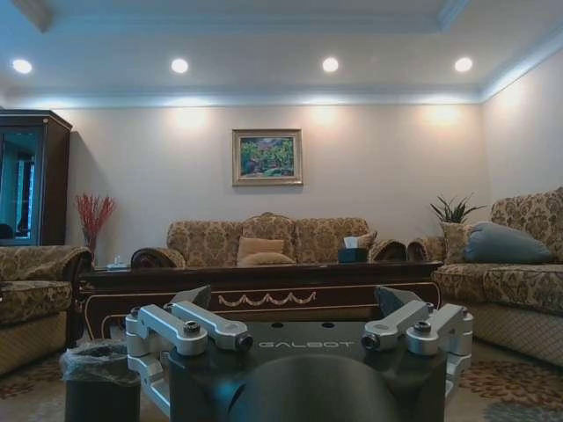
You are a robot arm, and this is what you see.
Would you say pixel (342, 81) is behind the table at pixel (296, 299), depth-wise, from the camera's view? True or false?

True.

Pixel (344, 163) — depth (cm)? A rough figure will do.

It's 400 cm away.

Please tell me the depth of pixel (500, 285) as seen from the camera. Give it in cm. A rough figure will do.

Maybe 175 cm.

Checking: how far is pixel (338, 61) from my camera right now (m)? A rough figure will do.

Pixel (338, 61) sits about 3.62 m away.

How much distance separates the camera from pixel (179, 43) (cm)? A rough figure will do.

Depth: 323 cm.

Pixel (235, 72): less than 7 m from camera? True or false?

True.

